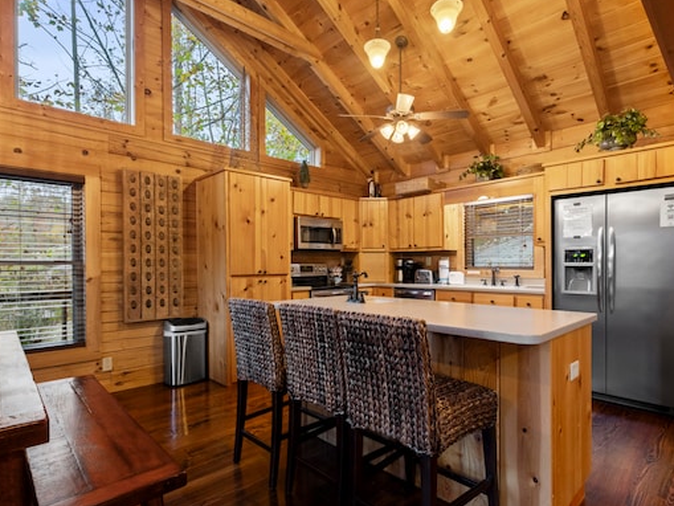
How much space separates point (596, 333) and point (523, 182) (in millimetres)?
1890

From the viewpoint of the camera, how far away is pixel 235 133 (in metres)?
4.84

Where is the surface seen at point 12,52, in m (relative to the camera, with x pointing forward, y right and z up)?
(3.43, -2.74, 1.69)

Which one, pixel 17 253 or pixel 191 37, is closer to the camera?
pixel 17 253

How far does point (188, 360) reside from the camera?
3972 mm

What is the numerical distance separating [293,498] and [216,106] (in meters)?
4.23

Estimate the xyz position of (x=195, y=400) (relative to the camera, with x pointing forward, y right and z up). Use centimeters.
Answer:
(348, -126, -132)

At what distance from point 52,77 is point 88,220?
1.32 m

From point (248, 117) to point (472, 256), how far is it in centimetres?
336

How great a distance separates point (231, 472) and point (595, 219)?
3.46m

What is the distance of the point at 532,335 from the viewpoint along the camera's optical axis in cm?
139

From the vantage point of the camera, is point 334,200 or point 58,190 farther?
point 334,200

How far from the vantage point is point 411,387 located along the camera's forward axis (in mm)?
1362

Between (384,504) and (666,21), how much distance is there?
7.94 feet

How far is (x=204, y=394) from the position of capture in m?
3.66

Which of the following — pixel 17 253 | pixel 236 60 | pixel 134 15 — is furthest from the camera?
pixel 236 60

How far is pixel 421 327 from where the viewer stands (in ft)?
4.27

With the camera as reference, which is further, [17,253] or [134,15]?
[134,15]

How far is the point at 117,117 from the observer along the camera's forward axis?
13.0 ft

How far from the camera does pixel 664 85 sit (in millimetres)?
3533

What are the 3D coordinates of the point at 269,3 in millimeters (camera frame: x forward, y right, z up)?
(4284, -720, 2682)

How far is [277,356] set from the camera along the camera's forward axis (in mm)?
2090

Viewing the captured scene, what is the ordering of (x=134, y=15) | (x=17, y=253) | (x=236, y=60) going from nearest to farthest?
(x=17, y=253) < (x=134, y=15) < (x=236, y=60)
